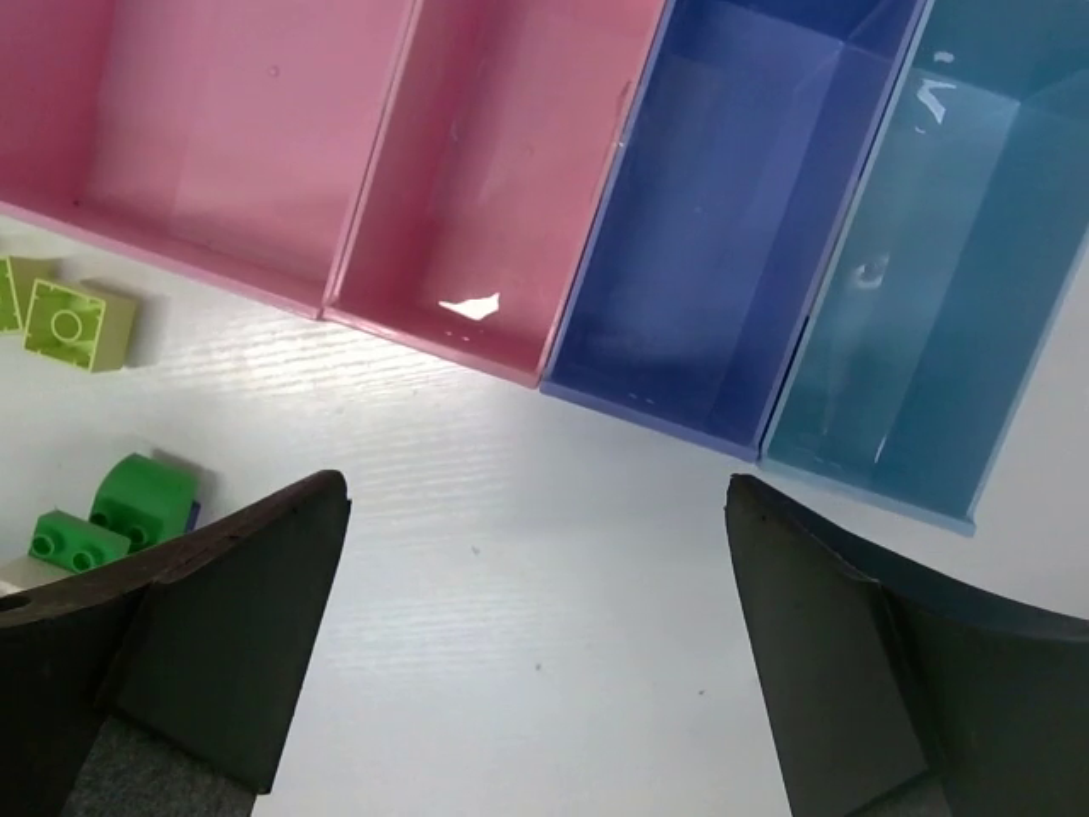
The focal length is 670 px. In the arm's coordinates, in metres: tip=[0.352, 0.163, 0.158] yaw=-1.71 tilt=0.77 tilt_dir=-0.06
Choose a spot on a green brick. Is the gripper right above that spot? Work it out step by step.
Green brick: at (145, 497)
Going straight down, the gripper lands at: (573, 415)
Offset right in the image: about -0.177 m
Offset up in the image: about -0.033 m
Image right, in the arm's axes = (cos(yaw), sin(yaw)) = (cos(-1.71), sin(-1.71)) = (-0.139, -0.990)
Image up, in the arm's axes = (-sin(yaw), cos(yaw)) = (0.990, -0.139)
Move = offset right * image right + offset up * image up = -0.177 * (-0.139, -0.990) + (-0.033) * (0.990, -0.139) = (-0.008, 0.180) m
Goal = tip + move = (0.352, 0.163) + (-0.008, 0.180) = (0.344, 0.343) m
Length of the move = sqrt((-0.008)^2 + 0.180^2) = 0.180 m
Lined up (within 0.02 m)? 0.180 >= 0.02, so no
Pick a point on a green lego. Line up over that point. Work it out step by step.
Green lego: at (77, 324)
Going straight down, the gripper lands at: (573, 415)
Offset right in the image: about -0.209 m
Offset up in the image: about 0.039 m
Image right, in the arm's axes = (cos(yaw), sin(yaw)) = (cos(-1.71), sin(-1.71)) = (-0.139, -0.990)
Image up, in the arm's axes = (-sin(yaw), cos(yaw)) = (0.990, -0.139)
Move = offset right * image right + offset up * image up = -0.209 * (-0.139, -0.990) + 0.039 * (0.990, -0.139) = (0.068, 0.201) m
Goal = tip + move = (0.352, 0.163) + (0.068, 0.201) = (0.420, 0.364) m
Length of the move = sqrt(0.068^2 + 0.201^2) = 0.212 m
Lined up before moving (within 0.02 m)? 0.212 >= 0.02, so no
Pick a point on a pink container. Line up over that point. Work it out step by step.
Pink container: at (380, 165)
Going straight down, the gripper lands at: (573, 415)
Offset right in the image: about -0.058 m
Offset up in the image: about 0.089 m
Image right, in the arm's axes = (cos(yaw), sin(yaw)) = (cos(-1.71), sin(-1.71)) = (-0.139, -0.990)
Image up, in the arm's axes = (-sin(yaw), cos(yaw)) = (0.990, -0.139)
Move = offset right * image right + offset up * image up = -0.058 * (-0.139, -0.990) + 0.089 * (0.990, -0.139) = (0.096, 0.045) m
Goal = tip + move = (0.352, 0.163) + (0.096, 0.045) = (0.448, 0.208) m
Length of the move = sqrt(0.096^2 + 0.045^2) = 0.106 m
Lined up before moving (within 0.02 m)? 0.106 >= 0.02, so no
